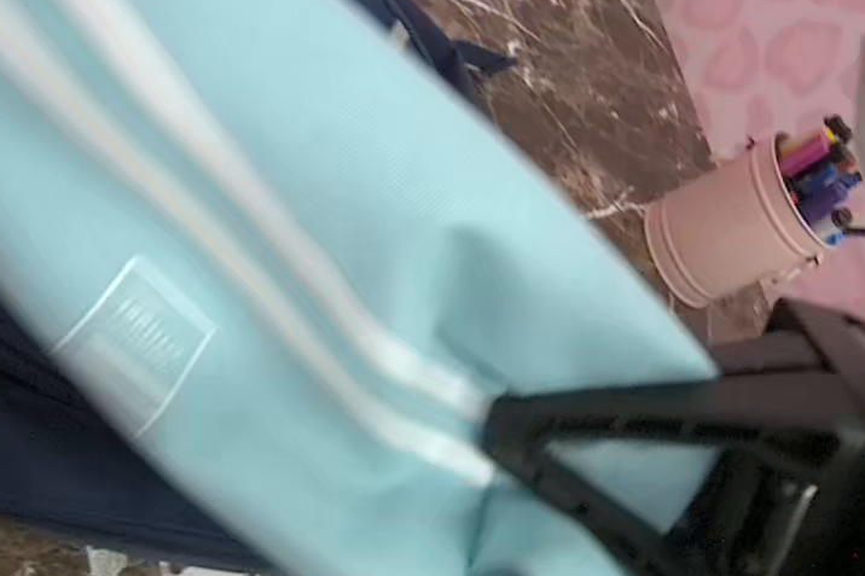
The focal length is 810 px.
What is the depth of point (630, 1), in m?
0.838
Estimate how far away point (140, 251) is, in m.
0.164
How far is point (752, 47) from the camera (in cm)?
86.6
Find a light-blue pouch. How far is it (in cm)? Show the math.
Position in the image: (274, 244)
Edges: (57, 360), (366, 17)
Apparent size = √((366 − 57)² + (360 − 17)²) = 462 px
True size ≈ 9.0 cm
Distance from the camera = focal length × true size / apparent size = 810 × 9.0 / 462 = 15.8 cm
